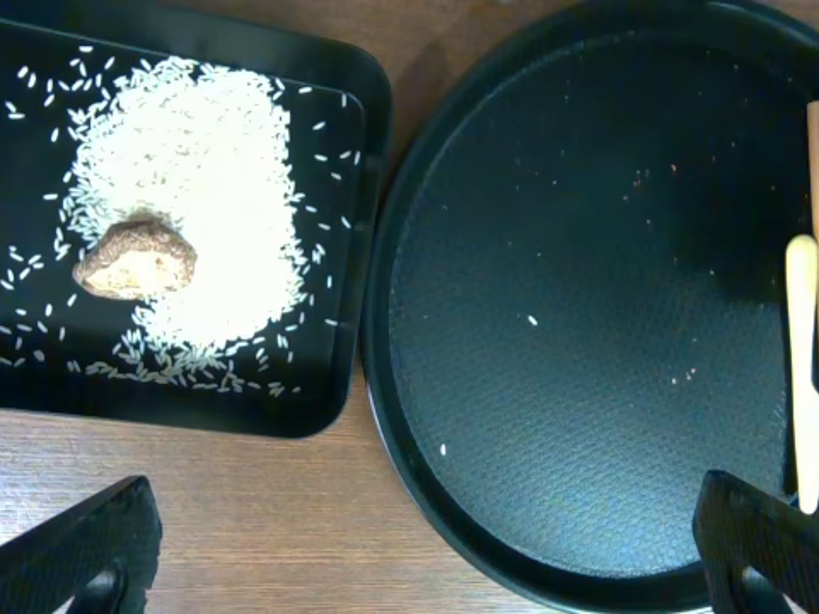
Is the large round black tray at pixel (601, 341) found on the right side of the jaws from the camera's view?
Yes
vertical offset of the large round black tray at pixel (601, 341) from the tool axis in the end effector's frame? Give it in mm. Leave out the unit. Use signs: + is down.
91
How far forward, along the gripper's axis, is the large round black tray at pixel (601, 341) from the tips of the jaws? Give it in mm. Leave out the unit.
219
